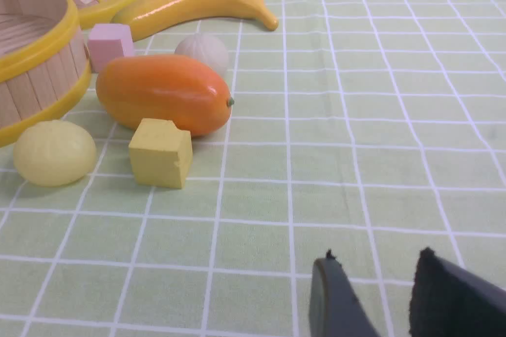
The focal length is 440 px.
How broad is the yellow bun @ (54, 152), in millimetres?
About 57 millimetres.
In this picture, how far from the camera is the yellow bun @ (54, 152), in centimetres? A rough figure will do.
About 31 centimetres.
